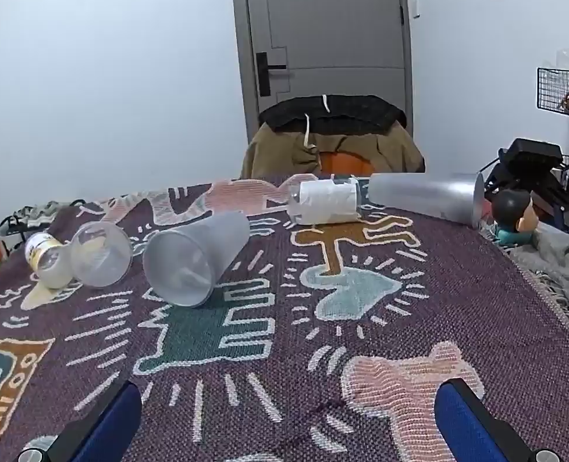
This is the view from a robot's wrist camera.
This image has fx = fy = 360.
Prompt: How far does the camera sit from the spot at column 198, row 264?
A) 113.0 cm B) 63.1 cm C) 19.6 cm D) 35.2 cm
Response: D) 35.2 cm

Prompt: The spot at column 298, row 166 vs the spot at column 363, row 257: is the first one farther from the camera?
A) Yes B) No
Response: A) Yes

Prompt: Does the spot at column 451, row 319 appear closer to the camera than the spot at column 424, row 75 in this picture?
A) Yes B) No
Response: A) Yes

